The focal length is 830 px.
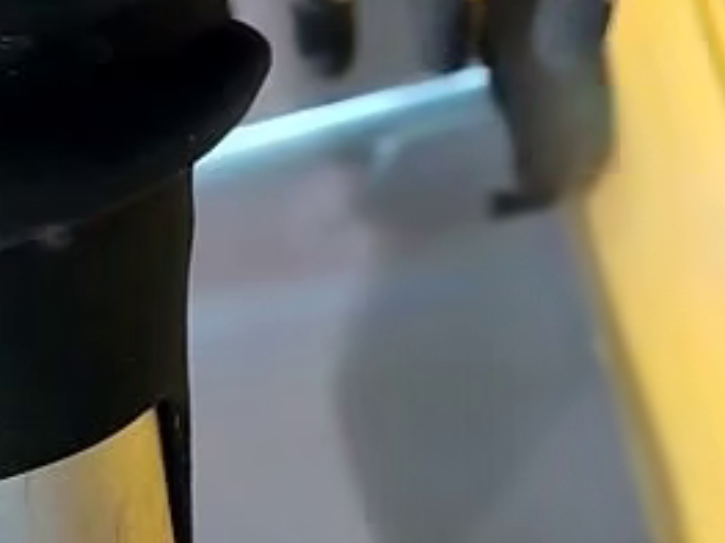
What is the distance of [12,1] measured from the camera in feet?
0.151

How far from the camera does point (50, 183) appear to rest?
5.4 cm

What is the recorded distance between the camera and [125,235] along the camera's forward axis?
64 millimetres

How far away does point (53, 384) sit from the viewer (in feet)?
0.227

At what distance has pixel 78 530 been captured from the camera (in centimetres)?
7.8

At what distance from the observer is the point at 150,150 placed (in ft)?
0.184
